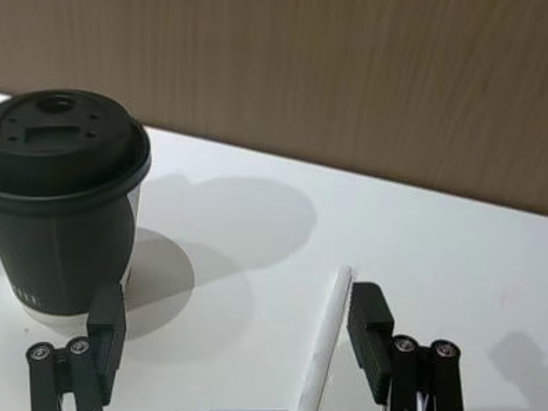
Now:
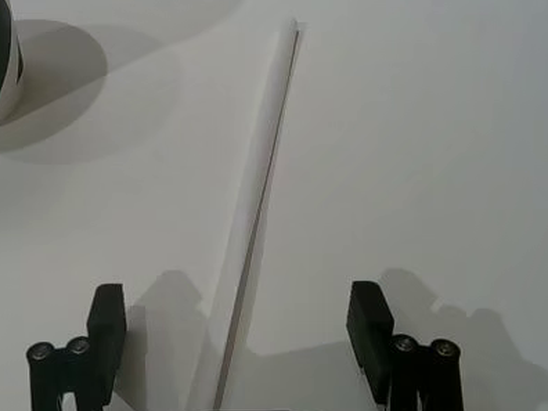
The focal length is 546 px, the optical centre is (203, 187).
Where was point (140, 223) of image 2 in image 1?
out of view
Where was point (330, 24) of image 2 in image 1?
[378, 272]
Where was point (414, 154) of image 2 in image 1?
hidden
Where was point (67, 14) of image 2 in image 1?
[165, 227]
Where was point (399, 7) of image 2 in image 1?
[436, 265]
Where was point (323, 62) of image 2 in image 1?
hidden
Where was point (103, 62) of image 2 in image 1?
[191, 276]
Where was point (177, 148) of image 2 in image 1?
[246, 364]
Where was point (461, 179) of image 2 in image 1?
out of view
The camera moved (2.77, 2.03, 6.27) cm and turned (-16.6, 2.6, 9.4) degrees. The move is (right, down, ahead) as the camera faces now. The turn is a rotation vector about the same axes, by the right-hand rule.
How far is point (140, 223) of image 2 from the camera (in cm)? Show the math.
Same point in image 1: out of view, so can't triangulate
Depth by eye ≈ 20.6 cm
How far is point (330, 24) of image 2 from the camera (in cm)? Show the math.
Same point in image 1: (378, 272)
Lens distortion: small
Corrected for the turn = (378, 272) rotated by (16.6, -2.6, -9.4) degrees = (350, 86)
Parallax in y = 86 - 24 = 62 px
Pixels from centre = 86 - 187 = -101 px
Depth = (focal length · move down - pixels from centre · move ahead) / parallax = (546 · 2.03 - (-101) · 6.27) / 62 = (1108.38 - (-633.27)) / 62 = 1741.65 / 62 = 28.1 cm
